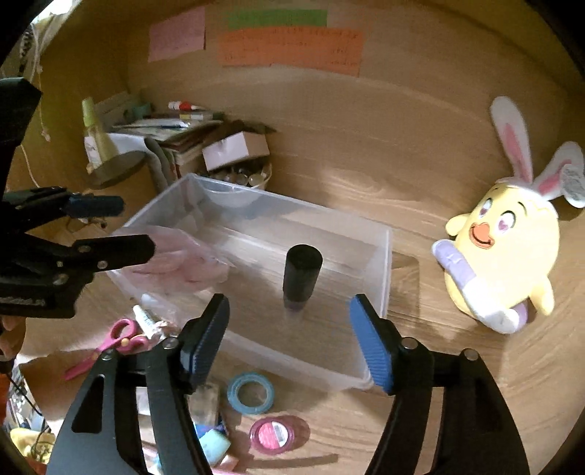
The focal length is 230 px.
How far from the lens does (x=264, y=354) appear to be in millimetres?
126

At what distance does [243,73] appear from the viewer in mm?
258

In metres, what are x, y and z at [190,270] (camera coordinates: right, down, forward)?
(-0.085, 0.024, 0.183)

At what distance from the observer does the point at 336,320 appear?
0.220 meters

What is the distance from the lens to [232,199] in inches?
10.48

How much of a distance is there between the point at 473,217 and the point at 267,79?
0.329 metres

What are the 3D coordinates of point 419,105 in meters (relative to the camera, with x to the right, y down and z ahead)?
(0.164, -0.171, 0.208)

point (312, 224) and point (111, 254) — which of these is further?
point (312, 224)

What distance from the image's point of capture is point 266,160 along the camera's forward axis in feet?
1.059

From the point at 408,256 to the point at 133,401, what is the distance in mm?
335

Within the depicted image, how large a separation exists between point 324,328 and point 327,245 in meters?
0.095

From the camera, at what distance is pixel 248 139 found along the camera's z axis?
0.269 metres

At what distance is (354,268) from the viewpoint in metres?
0.266

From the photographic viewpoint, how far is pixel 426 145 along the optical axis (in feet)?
0.776

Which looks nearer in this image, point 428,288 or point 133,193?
point 133,193

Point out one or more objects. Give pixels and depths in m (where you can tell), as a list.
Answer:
- pink round tin (278, 433): 0.131 m
- dark bottle (301, 274): 0.154 m
- blue tape roll (250, 392): 0.164 m
- clear plastic bin (384, 263)
- crumpled pink plastic bag (182, 256): 0.179 m

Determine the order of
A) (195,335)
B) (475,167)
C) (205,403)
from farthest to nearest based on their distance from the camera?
1. (475,167)
2. (205,403)
3. (195,335)

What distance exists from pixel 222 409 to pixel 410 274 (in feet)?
0.884
